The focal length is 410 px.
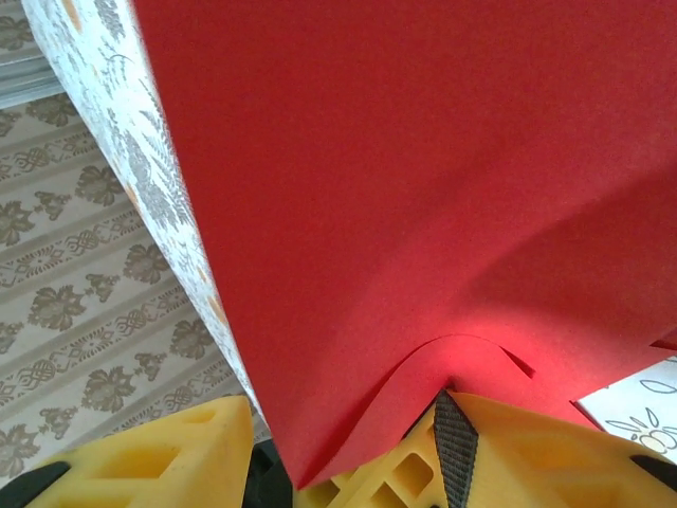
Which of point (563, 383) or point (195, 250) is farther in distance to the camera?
point (195, 250)

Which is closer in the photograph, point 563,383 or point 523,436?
point 523,436

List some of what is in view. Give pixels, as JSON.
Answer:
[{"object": "red paper", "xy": [402, 212]}]

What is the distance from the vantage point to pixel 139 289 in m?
0.64

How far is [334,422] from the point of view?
0.10 meters

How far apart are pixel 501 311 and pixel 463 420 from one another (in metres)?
0.04

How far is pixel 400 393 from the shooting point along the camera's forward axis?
0.11m

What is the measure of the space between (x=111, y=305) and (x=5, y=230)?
173 mm

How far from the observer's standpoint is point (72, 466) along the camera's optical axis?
6.1cm

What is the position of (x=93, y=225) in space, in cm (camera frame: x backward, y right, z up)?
(-62.8, -38.0, 4.2)

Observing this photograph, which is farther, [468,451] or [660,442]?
[660,442]

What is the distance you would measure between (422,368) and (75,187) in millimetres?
680

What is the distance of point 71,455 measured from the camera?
0.06m

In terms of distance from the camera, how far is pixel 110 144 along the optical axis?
48.5 centimetres

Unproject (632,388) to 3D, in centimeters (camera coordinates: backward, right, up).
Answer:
(-9.3, 6.6, -3.1)

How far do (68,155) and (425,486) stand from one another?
0.70 meters

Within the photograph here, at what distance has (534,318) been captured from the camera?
3.89 inches

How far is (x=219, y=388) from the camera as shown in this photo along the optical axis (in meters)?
0.68
